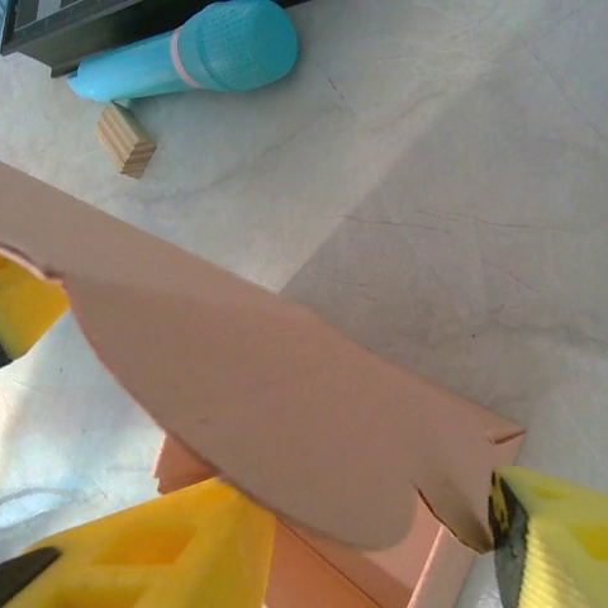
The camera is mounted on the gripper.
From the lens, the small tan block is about 35 cm away.
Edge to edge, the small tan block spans 3 cm.
